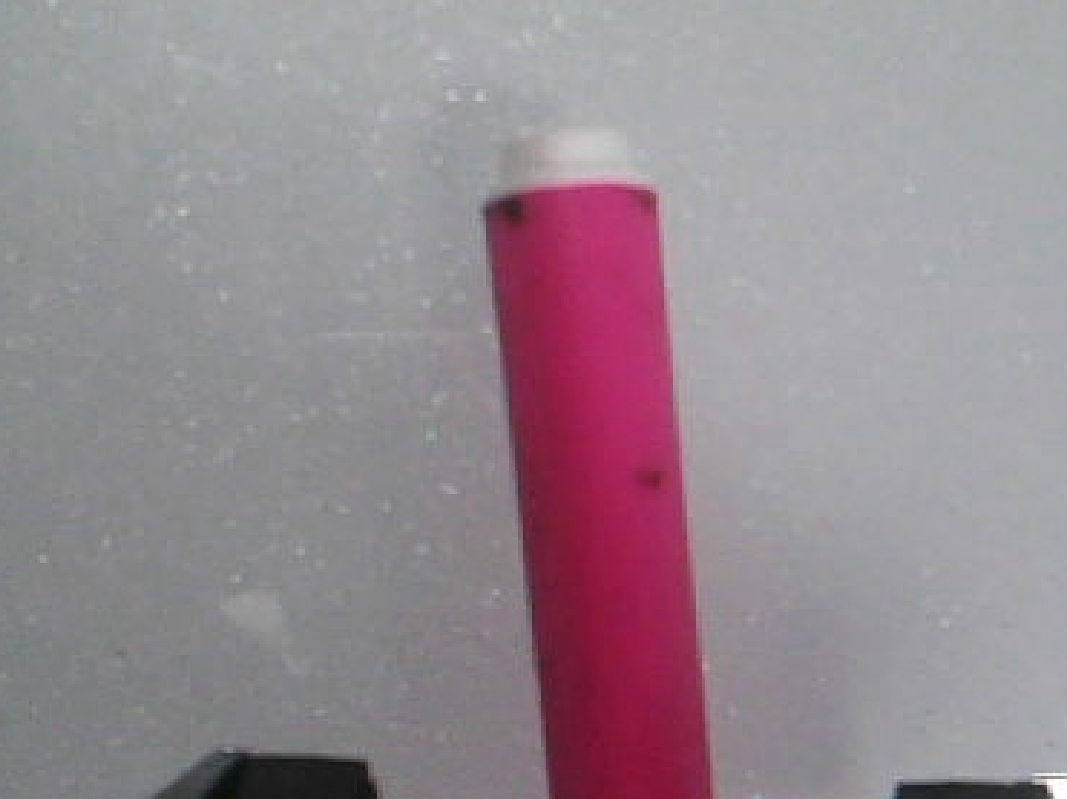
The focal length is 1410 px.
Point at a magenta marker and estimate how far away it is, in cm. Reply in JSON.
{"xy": [576, 248], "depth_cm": 12.1}
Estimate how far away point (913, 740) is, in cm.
14.3
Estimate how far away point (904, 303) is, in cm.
13.9
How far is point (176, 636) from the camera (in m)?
0.136
